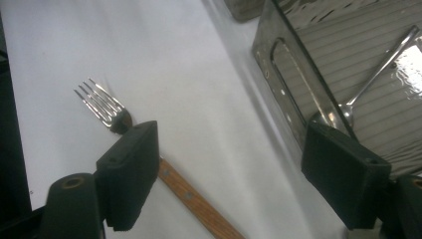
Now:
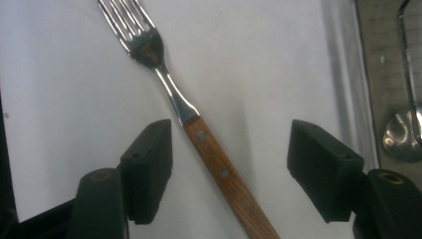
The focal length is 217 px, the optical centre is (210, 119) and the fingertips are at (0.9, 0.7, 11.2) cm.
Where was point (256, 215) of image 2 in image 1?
[220, 223]
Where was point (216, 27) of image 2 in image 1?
[165, 97]
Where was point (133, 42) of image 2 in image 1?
[112, 121]
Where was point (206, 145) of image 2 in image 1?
[170, 178]
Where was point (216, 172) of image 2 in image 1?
[182, 197]
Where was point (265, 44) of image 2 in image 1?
[200, 99]
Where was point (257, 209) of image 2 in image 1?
[219, 218]
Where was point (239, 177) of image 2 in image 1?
[200, 197]
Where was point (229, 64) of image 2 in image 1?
[179, 118]
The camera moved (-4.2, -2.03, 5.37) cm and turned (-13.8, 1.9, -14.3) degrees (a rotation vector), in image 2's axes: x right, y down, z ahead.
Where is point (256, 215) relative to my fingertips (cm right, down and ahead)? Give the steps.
Match in image 1: (220, 223)
Lens distortion: small
Without the rotation = (220, 223) rotated by (13.8, -1.9, 14.3) degrees = (195, 163)
Parallax in x = 195 - 256 = -61 px
Pixels from centre = 195 - 210 = -15 px
Depth = (focal length × move right - pixels from centre × move ahead) / parallax = (217 × (-4.2) - (-15) × 5.37) / (-61) = (-911.4 - (-80.55)) / (-61) = -830.85 / (-61) = 13.6 cm
Right of the camera = (x - centre x) × depth / focal length = (256 - 210) × 13.6 / 217 = 2.9 cm
Down from the camera = (y - centre y) × depth / focal length = (215 - 119) × 13.6 / 217 = 6.0 cm
From the fingertips = (right, down, depth) - fingertips = (2.9, 6.0, 13.6) - (0.9, 0.7, 11.2) = (2.0, 5.3, 2.4) cm
If I closed now, would that point be between the fingertips? no
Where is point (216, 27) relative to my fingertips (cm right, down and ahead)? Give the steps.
Match in image 1: (165, 97)
Lens distortion: small
Without the rotation = (165, 97) rotated by (13.8, -1.9, 14.3) degrees = (169, 30)
Parallax in x = 169 - 216 = -47 px
Pixels from centre = 169 - 210 = -41 px
Depth = (focal length × move right - pixels from centre × move ahead) / parallax = (217 × (-4.2) - (-41) × 5.37) / (-47) = (-911.4 - (-220.17)) / (-47) = -691.23 / (-47) = 14.7 cm
Right of the camera = (x - centre x) × depth / focal length = (216 - 210) × 14.7 / 217 = 0.4 cm
Down from the camera = (y - centre y) × depth / focal length = (27 - 119) × 14.7 / 217 = -6.2 cm
From the fingertips = (right, down, depth) - fingertips = (0.4, -6.2, 14.7) - (0.9, 0.7, 11.2) = (-0.5, -6.9, 3.5) cm
If I closed now, would that point be between the fingertips? no
